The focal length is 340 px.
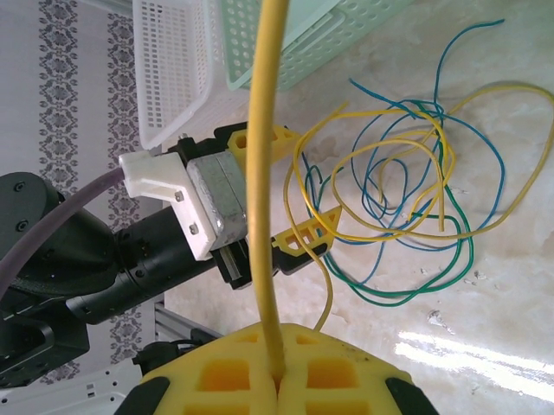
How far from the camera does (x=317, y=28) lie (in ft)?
1.03

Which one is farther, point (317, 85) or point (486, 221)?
point (317, 85)

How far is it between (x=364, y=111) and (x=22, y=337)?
34.8 cm

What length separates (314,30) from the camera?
0.32m

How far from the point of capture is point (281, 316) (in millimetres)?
463

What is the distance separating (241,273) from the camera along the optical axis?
22.7cm

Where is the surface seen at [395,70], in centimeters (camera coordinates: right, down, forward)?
(11.5, -13.8, 33.1)

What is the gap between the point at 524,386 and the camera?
0.25 meters

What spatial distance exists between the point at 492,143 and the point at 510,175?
28mm

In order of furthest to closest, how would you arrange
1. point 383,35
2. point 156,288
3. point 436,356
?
1. point 383,35
2. point 436,356
3. point 156,288

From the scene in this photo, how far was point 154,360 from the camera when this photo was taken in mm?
495

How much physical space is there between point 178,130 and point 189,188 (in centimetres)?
35.8

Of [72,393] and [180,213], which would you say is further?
[72,393]

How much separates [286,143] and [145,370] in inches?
16.03

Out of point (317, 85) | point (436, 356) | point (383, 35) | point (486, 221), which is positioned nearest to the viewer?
point (486, 221)

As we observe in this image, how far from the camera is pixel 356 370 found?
0.07 m

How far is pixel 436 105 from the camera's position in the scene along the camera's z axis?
0.976ft

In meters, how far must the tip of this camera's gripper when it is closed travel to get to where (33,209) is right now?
0.15

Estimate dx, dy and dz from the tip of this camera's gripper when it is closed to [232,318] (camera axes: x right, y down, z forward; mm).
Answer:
(-74, 142, 467)

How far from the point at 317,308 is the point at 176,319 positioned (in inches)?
17.23

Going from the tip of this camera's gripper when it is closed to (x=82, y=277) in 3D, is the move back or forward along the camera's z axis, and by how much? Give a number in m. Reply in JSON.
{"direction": "forward", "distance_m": 0.104}

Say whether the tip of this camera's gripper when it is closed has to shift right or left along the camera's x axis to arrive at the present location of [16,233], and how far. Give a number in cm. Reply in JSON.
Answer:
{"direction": "left", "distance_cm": 13.0}

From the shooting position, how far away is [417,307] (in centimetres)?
31.3

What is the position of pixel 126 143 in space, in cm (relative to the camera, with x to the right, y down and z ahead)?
(-36.1, -16.1, 81.3)

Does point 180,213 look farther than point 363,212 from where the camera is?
No

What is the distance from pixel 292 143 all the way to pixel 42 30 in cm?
75.4

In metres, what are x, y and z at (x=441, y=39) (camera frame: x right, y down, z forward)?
(0.144, -0.151, 0.296)
